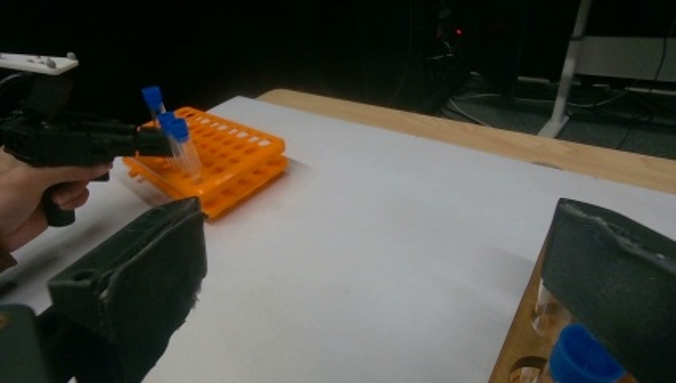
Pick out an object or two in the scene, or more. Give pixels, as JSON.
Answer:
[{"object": "blue cap", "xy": [582, 363]}]

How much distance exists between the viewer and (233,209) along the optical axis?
390 mm

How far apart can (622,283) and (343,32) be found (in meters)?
1.66

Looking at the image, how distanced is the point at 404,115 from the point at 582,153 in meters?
0.25

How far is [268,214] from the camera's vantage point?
0.37m

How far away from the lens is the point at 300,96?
0.69 metres

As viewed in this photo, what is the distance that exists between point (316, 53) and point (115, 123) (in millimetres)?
1442

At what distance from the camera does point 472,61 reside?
1.98 metres

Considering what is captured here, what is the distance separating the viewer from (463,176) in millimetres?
378

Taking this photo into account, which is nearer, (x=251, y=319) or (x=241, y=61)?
(x=251, y=319)

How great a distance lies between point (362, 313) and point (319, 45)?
1.57 metres

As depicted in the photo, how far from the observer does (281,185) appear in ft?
1.36

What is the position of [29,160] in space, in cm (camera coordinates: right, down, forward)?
(-26.2, -2.6, 29.3)

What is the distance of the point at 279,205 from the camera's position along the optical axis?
0.39m

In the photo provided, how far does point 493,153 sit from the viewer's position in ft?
1.43

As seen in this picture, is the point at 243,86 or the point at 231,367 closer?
the point at 231,367

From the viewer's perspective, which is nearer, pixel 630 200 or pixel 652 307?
pixel 652 307

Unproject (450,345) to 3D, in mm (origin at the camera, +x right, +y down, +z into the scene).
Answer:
(76, 104, 232)
